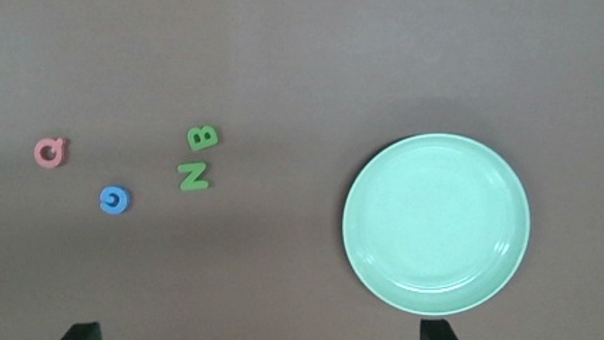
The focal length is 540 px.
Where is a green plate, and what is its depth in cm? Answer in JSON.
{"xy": [437, 205], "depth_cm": 59.3}
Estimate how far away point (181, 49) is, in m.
0.59
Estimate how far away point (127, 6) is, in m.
0.59
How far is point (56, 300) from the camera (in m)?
0.62
